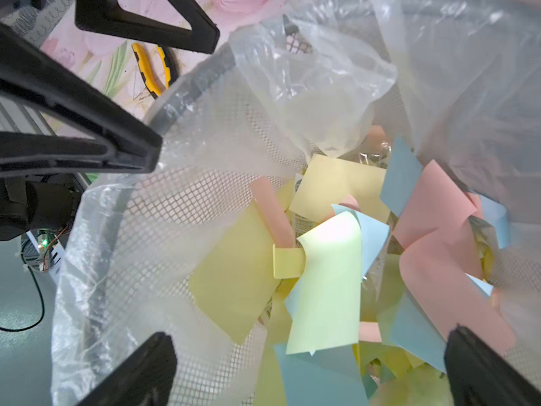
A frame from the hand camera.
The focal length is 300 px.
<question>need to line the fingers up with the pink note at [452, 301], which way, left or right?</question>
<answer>I'm going with right.</answer>
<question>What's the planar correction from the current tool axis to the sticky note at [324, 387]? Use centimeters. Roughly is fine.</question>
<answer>Shift 1 cm right and 8 cm down.</answer>
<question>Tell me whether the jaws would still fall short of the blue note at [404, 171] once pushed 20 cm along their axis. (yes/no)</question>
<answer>no</answer>
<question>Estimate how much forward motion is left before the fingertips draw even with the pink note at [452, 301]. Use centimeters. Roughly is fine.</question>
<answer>8 cm forward.</answer>
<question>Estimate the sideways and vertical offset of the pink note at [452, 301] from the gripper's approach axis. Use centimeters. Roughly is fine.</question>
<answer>Shift 9 cm right and 7 cm down.</answer>
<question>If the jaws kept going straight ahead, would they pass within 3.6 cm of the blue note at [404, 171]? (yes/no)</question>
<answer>no</answer>
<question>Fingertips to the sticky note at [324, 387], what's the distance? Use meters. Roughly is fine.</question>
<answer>0.09 m in a straight line.</answer>
